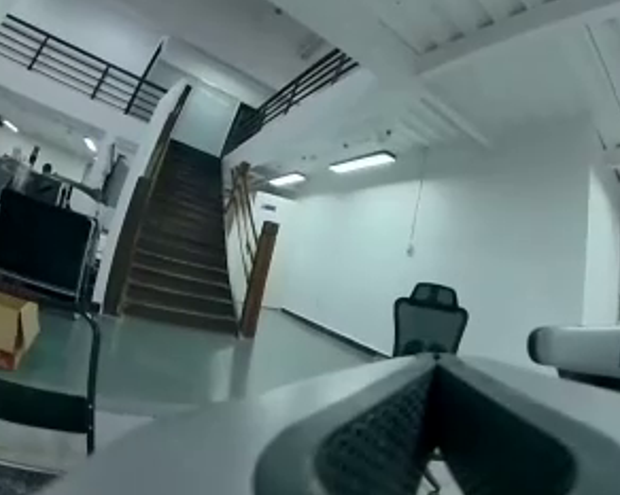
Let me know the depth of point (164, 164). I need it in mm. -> 6074 millimeters.
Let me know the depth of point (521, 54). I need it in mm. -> 1620 millimeters.
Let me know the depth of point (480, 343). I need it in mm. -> 2485 millimeters.
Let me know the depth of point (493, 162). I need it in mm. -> 2684 millimeters.
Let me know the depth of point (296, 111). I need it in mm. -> 4145 millimeters.
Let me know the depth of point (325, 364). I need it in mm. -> 3262 millimeters.
